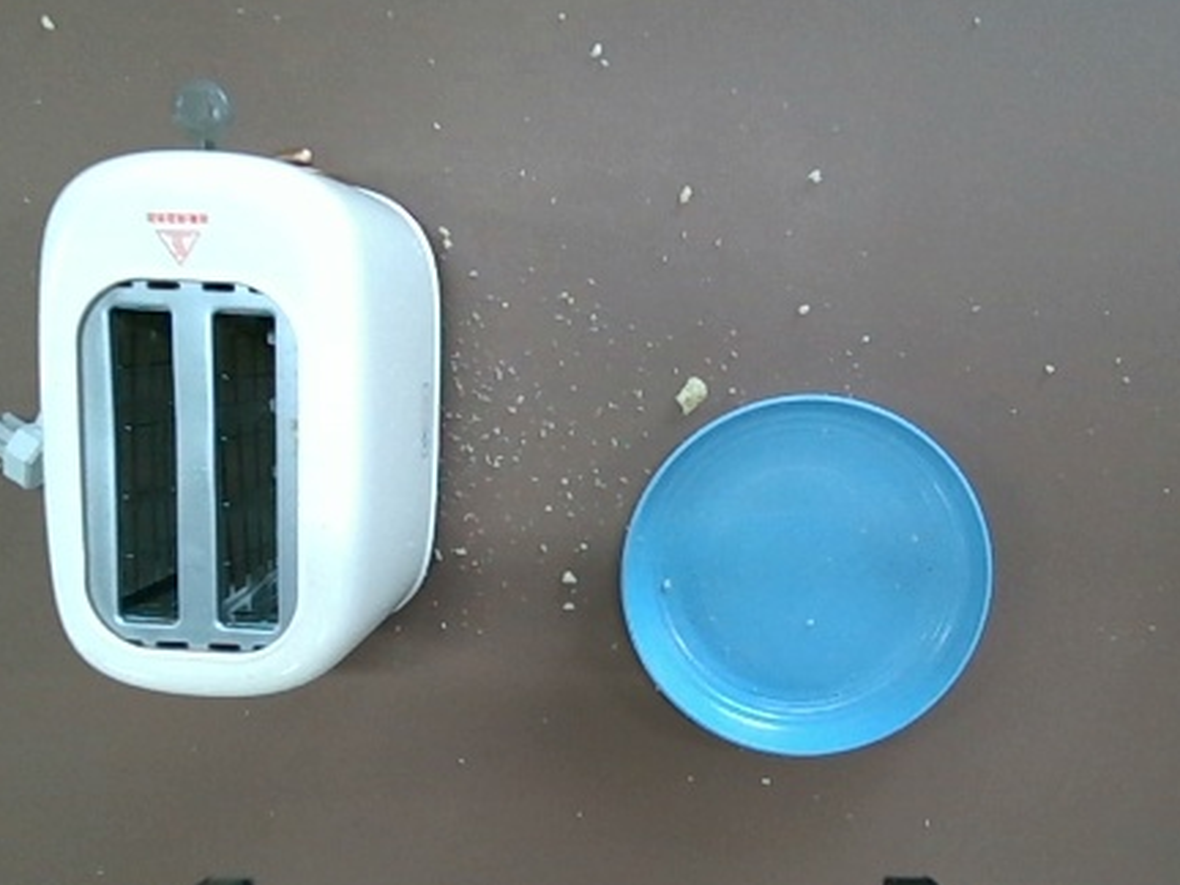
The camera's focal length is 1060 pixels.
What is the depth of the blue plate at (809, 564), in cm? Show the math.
Actual size: about 19.7 cm
Edge pixels: (621, 576), (990, 576)
Size in pixels = 990 - 621 = 369 px
Depth = focal length * actual size / size in pixels = 1060 * 19.7 / 369 = 56.6 cm
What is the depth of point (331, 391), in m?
0.416
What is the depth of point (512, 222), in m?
0.559
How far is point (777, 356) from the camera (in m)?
0.569
